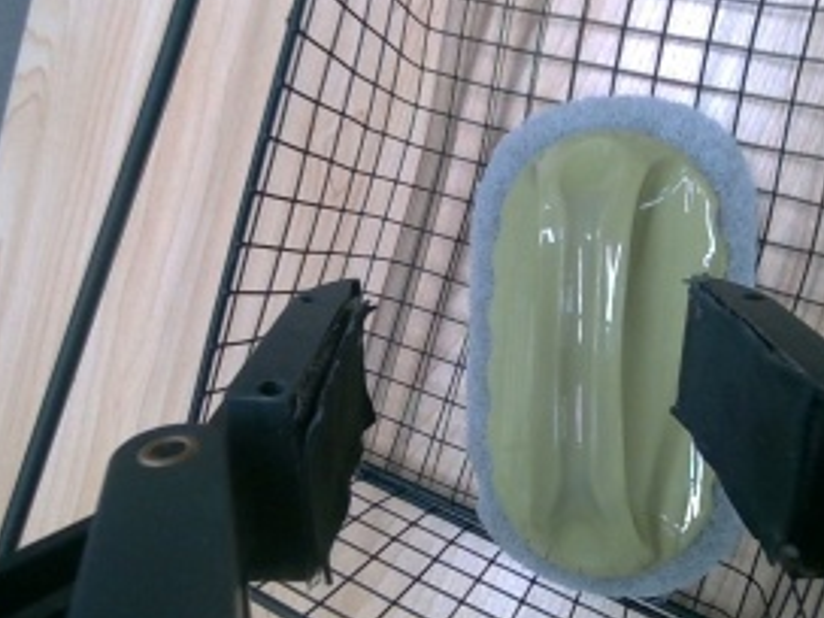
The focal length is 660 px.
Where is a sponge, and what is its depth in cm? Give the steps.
Position in the image: (616, 192)
Endpoints: (604, 595), (618, 98)
Apparent span = sqrt((618 - 604)^2 + (595 - 98)^2) = 497 px
True span: about 13.2 cm
Distance from the camera = focal length * true span / apparent span = 660 * 13.2 / 497 = 17.5 cm
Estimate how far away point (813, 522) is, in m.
0.074
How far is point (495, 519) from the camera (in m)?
0.179
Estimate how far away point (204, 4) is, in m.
0.260
